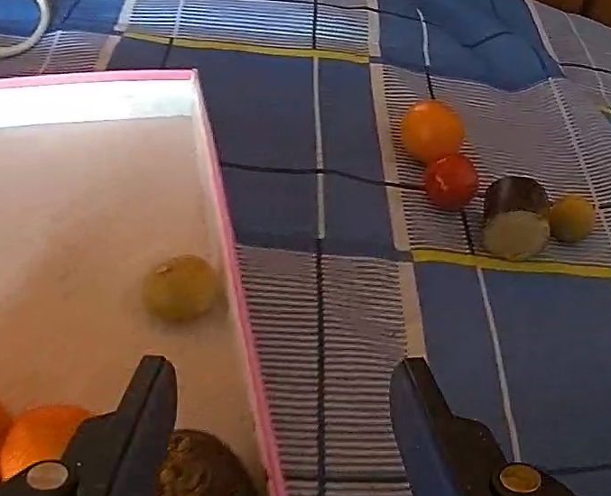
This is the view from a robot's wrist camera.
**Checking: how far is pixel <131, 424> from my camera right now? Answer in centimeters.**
9.1 centimeters

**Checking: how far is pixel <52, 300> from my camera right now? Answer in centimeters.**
21.0 centimeters

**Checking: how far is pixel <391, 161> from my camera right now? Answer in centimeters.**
30.1 centimeters

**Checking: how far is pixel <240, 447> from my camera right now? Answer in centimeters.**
18.4 centimeters

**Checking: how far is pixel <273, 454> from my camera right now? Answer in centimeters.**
15.9 centimeters

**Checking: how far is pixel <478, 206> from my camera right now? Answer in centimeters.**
29.1 centimeters

